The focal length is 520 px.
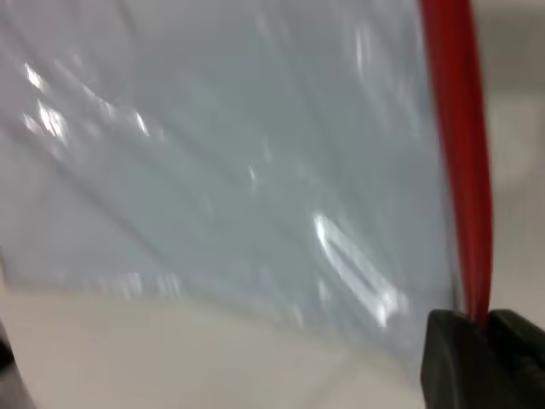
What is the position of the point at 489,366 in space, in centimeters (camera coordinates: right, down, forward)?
(4.2, 3.0, 9.9)

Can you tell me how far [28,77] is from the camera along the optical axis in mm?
221

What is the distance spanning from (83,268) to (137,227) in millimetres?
37

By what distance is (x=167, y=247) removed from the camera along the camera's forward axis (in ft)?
0.737

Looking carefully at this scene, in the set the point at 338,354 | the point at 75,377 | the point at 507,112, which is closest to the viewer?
the point at 507,112

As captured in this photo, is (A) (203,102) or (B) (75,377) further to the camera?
(B) (75,377)

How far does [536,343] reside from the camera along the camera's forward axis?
107mm

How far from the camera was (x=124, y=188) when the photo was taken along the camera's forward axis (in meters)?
0.222

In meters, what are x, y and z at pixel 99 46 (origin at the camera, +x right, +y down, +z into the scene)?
(-0.067, -0.065, 0.209)

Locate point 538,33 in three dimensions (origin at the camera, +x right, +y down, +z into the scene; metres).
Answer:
(0.087, -0.056, 0.168)

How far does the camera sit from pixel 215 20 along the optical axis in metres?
0.194

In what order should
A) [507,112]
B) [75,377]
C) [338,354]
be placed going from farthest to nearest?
[75,377]
[338,354]
[507,112]

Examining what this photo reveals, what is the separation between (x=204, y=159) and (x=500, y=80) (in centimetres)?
11.1

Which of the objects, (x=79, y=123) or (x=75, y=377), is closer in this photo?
(x=79, y=123)

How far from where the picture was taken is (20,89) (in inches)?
8.81

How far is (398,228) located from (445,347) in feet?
0.276

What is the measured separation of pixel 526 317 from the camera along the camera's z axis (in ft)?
0.636

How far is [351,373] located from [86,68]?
0.548ft

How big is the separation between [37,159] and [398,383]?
18.2 cm

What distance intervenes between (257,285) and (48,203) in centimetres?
10.2

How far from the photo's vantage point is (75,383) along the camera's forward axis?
0.262 meters

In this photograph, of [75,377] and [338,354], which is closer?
[338,354]

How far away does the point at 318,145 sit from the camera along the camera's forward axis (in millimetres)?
196
